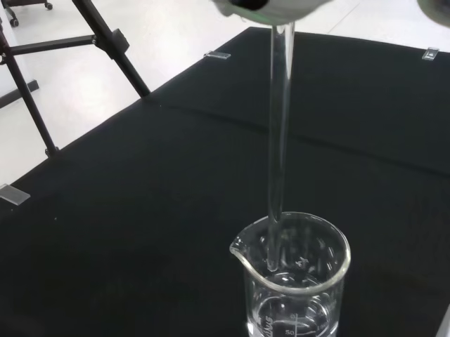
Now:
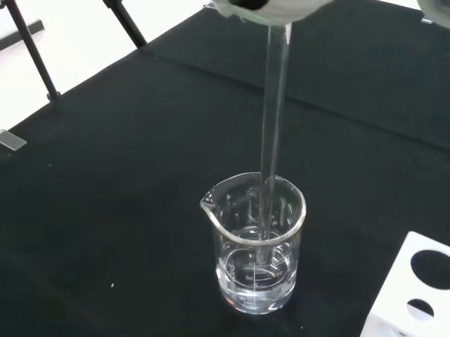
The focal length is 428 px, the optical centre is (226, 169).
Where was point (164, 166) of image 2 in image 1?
[177, 213]
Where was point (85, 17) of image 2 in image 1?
[81, 75]
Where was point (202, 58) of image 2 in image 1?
[208, 103]
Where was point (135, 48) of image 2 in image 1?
[139, 97]
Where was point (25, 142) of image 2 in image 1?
[29, 195]
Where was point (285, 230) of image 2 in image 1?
[325, 277]
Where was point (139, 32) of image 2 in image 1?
[143, 83]
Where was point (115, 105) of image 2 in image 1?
[122, 153]
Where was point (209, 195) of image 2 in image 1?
[239, 240]
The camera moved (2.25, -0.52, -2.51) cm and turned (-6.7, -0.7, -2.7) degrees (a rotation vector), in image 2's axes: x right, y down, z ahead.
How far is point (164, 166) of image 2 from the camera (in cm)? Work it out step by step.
Same point in image 1: (177, 213)
Lens distortion: small
Corrected for the turn = (177, 213) rotated by (6.7, 0.7, 2.7) degrees = (182, 161)
Parallax in x = 182 - 164 = 18 px
Pixels from centre = 182 - 226 = -44 px
Depth = (focal length · move right - pixels from centre · move ahead) / parallax = (428 · 2.25 - (-44) · (-2.51)) / 18 = (963 - 110.44) / 18 = 852.56 / 18 = 47.4 cm
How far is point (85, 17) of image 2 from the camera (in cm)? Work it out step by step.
Same point in image 1: (81, 75)
Lens distortion: small
Corrected for the turn = (81, 75) rotated by (6.7, 0.7, 2.7) degrees = (88, 14)
Parallax in x = 88 - 85 = 3 px, too small to triangulate
Estimated depth ≈ 230.4 cm
